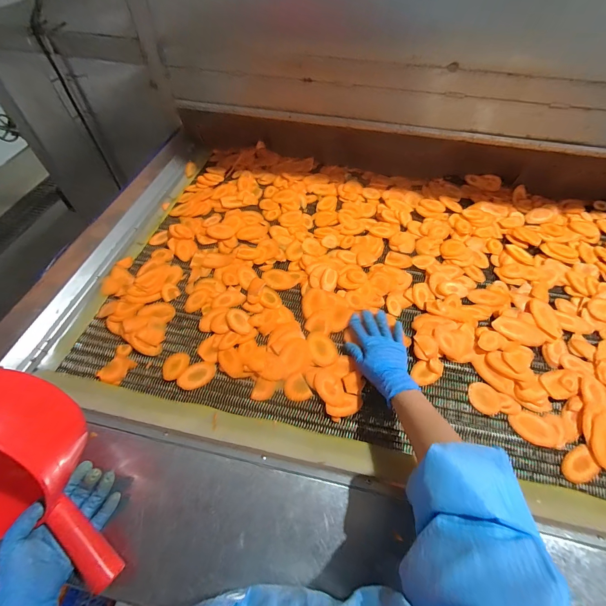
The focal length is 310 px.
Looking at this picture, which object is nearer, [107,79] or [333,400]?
[333,400]

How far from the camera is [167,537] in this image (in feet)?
1.392

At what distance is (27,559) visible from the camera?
0.365 meters

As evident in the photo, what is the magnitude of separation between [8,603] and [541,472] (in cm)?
74.8

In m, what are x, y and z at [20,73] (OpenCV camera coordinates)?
(-0.933, -0.758, 1.037)

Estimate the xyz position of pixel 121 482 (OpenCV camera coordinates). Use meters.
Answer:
(-0.265, 0.262, 0.457)

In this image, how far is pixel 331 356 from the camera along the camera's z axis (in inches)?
24.27

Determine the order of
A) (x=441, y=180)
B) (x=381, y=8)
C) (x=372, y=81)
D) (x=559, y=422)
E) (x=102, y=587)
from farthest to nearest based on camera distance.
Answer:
(x=441, y=180)
(x=372, y=81)
(x=381, y=8)
(x=559, y=422)
(x=102, y=587)

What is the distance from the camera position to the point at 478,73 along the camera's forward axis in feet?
2.293

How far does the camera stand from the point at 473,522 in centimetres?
31.1

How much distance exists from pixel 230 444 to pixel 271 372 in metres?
0.146

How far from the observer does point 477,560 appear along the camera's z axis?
26.2 centimetres

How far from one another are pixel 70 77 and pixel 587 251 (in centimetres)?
149.7

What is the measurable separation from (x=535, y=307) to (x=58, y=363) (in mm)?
987

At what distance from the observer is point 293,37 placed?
729mm

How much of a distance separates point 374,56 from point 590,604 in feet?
3.320

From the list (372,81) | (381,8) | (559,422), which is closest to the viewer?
(559,422)

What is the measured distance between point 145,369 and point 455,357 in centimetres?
60.8

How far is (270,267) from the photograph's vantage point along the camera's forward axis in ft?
2.468

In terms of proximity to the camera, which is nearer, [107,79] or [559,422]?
[559,422]

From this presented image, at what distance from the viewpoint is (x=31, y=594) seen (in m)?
0.353

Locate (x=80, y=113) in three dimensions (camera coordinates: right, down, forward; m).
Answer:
(-0.705, -0.599, 0.992)
